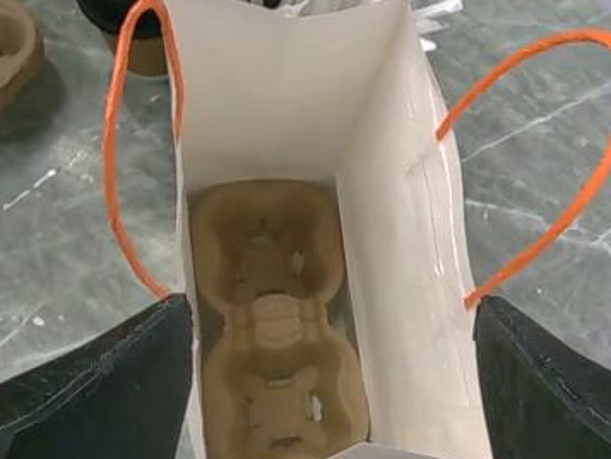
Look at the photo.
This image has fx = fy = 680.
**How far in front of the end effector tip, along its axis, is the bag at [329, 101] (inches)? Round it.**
9 in

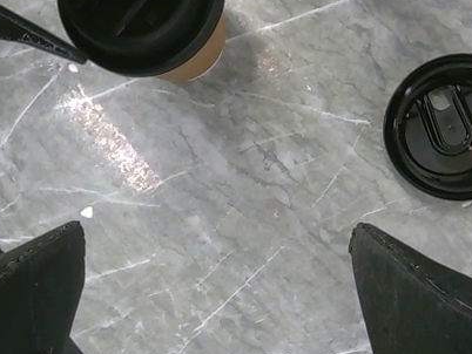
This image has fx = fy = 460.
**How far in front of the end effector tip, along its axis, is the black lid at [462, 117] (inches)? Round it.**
5 in

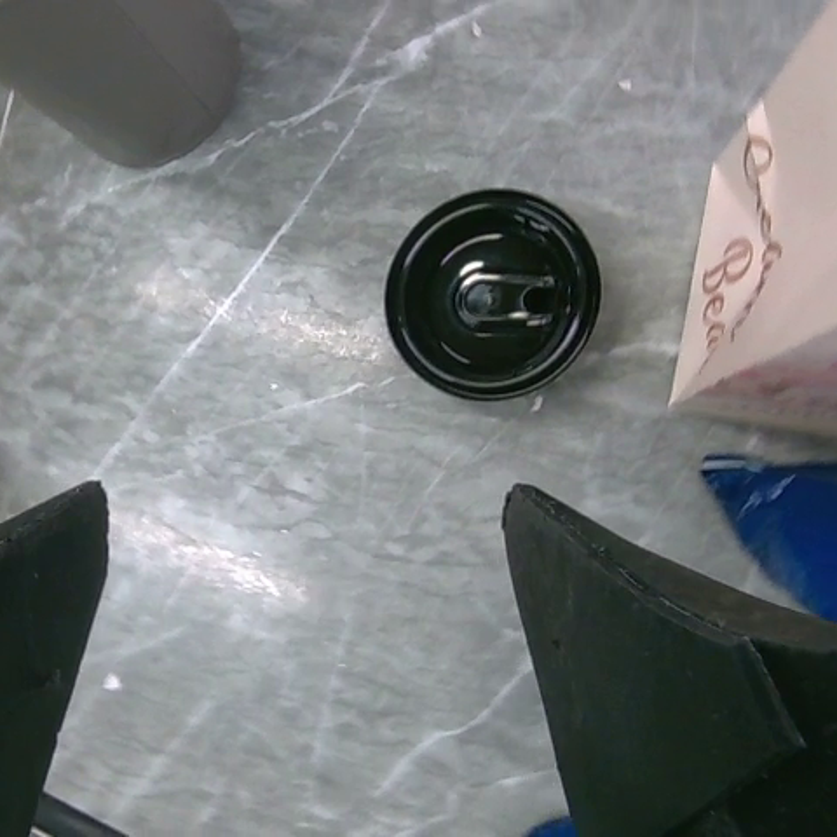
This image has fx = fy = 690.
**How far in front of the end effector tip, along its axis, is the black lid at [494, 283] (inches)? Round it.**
6 in

